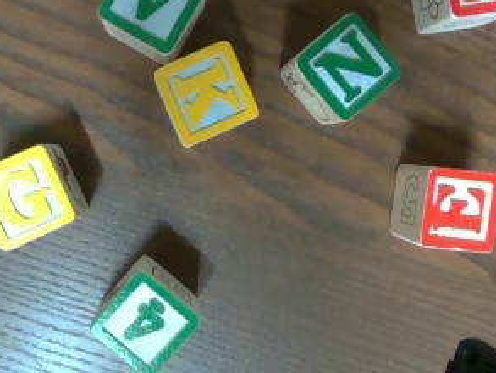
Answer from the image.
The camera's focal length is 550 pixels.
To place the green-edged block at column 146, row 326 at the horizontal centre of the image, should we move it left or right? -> right
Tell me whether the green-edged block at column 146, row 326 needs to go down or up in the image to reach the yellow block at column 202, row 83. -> up
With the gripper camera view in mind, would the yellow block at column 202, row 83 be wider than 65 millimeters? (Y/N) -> N
